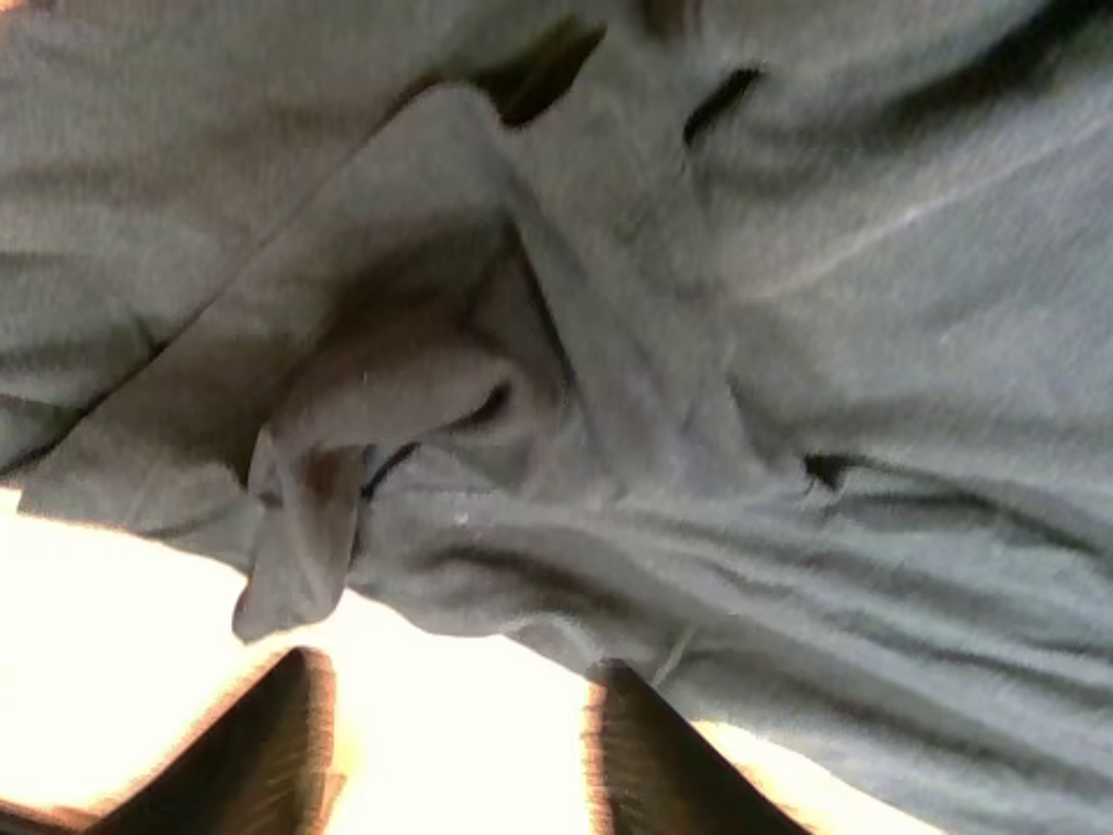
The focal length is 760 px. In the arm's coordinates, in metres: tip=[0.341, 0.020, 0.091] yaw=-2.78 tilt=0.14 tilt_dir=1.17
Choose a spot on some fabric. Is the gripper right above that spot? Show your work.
Fabric: at (622, 328)
Where the gripper would land: (493, 402)
Error right in the picture ≈ 0.026 m
Error up in the picture ≈ 0.014 m
Picture right, in the arm's axes = (cos(yaw), sin(yaw)) = (cos(-2.78), sin(-2.78)) = (-0.935, -0.354)
Picture up, in the arm's axes = (-sin(yaw), cos(yaw)) = (0.354, -0.935)
Move = error right × picture right + error up × picture up = 0.026 × (-0.935, -0.354) + 0.014 × (0.354, -0.935) = (-0.019, -0.022) m
Goal = tip + move = (0.341, 0.020) + (-0.019, -0.022) = (0.322, -0.002) m
Distance to move = √((-0.019)² + (-0.022)²) = 0.029 m
Lined up (within 0.02 m)? 0.029 ≥ 0.02, so no
